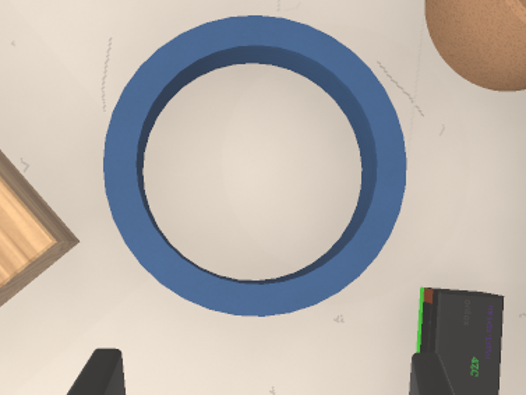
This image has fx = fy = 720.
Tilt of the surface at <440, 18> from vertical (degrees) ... 2
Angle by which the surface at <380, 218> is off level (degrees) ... 0
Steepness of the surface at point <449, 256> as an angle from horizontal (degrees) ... 0
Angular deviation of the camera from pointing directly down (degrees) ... 5
